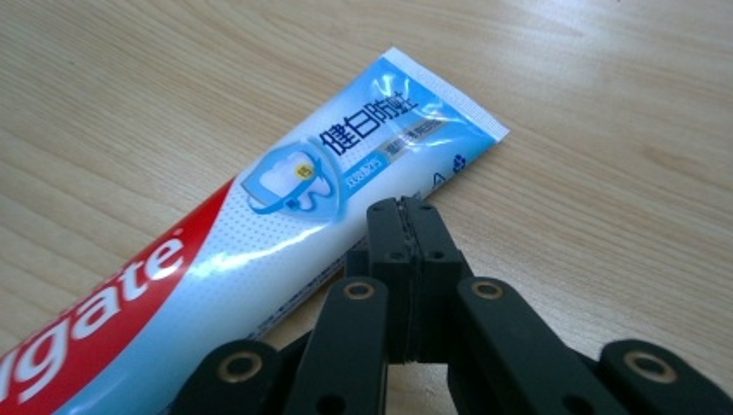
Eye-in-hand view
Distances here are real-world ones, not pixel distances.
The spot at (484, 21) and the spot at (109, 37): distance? 6.9 in
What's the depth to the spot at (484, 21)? 6.8 in
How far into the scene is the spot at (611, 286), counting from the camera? 4.8 in
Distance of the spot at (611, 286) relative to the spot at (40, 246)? 7.7 in
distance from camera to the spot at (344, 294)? 2.7 in
